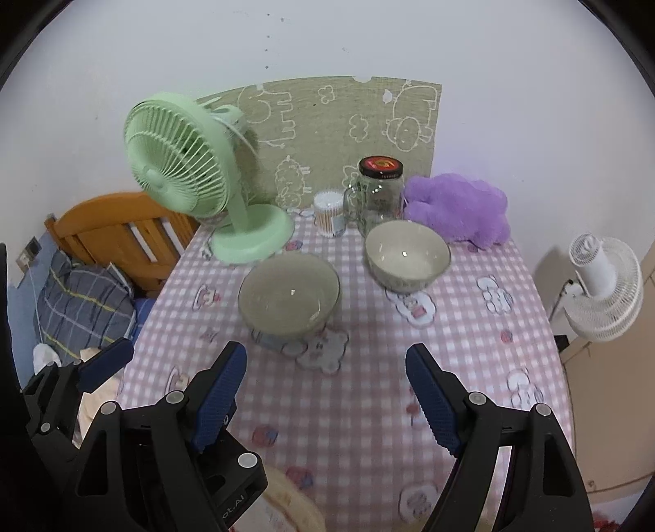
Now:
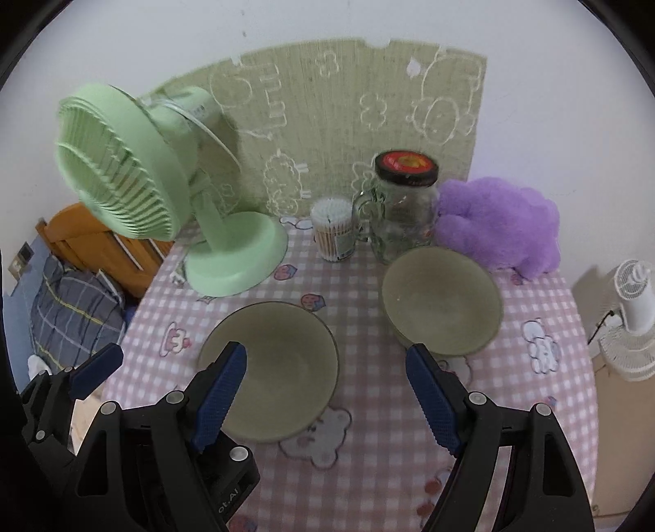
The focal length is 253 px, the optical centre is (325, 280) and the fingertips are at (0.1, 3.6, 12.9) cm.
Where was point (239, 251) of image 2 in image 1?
[257, 231]
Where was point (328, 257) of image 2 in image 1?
[326, 234]
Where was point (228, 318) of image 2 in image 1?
[255, 270]
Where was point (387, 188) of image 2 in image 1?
[368, 181]
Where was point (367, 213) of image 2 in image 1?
[354, 200]
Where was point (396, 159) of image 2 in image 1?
[374, 162]
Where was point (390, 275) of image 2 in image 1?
[372, 237]
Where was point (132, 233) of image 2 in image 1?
[188, 206]
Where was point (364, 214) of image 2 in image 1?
[352, 202]
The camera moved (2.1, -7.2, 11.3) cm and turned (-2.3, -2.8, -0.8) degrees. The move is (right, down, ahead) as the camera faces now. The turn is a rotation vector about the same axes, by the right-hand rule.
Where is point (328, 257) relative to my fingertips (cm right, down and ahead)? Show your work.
Same point in image 1: (326, 234)
Lens distortion: small
Corrected for the turn = (326, 234) rotated by (2.3, 2.8, 0.8) degrees = (339, 223)
Disparity in y = 223 − 257 = -34 px
Pixels from centre = 223 − 280 = -57 px
Depth = (focal length × move down − pixels from centre × move ahead) / disparity = (253 × (-7.2) − (-57) × 11.3) / (-34) = (-1821.6 − (-644.1)) / (-34) = -1177.5 / (-34) = 34.6 cm
Right of the camera = (x − centre x) × depth / focal length = (328 − 325) × 34.6 / 253 = 0.4 cm
Down from the camera = (y − centre y) × depth / focal length = (257 − 280) × 34.6 / 253 = -3.1 cm
Offset = (right, down, depth) − fingertips = (0.4, -3.1, 34.6) − (0.1, 3.6, 12.9) = (0.3, -6.7, 21.7) cm
If I closed now, would that point be between the fingertips? no
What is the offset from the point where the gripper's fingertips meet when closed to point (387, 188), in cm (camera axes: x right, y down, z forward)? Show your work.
Same point in image 1: (368, 181)
Lens distortion: too large to triangulate
Depth ≈ 25.0 cm
Right of the camera ≈ 6.6 cm
Down from the camera ≈ -9.8 cm
Offset = (right, down, depth) − fingertips = (6.6, -9.8, 25.0) − (0.1, 3.6, 12.9) = (6.5, -13.4, 12.1) cm
If I closed now, would that point be between the fingertips? no
